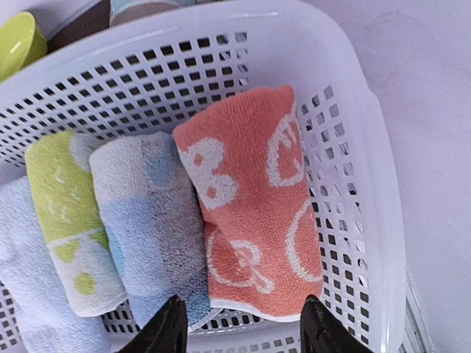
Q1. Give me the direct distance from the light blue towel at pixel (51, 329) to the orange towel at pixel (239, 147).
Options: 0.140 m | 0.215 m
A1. 0.215 m

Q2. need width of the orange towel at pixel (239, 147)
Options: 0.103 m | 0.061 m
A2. 0.061 m

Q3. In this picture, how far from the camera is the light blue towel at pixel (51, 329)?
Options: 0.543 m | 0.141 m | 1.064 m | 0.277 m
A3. 0.141 m

